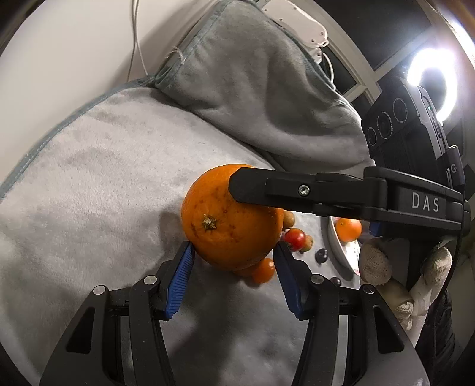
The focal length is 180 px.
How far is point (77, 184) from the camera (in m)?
0.101
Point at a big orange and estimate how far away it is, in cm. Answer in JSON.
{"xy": [233, 235], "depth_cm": 9.9}
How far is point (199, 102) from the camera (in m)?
0.244
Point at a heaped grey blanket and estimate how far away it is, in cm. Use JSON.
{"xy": [89, 205], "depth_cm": 10.2}
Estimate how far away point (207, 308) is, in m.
0.120
